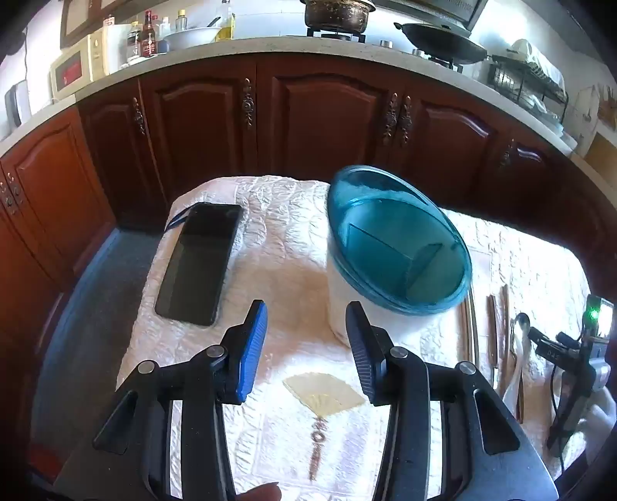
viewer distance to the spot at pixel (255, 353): 9.0 cm
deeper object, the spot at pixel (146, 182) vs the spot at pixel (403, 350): The spot at pixel (146, 182)
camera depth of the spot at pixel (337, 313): 20.0 cm
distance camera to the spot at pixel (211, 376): 6.5 cm
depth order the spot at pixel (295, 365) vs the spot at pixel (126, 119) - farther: The spot at pixel (126, 119)
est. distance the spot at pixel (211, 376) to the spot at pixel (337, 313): 14.7 cm
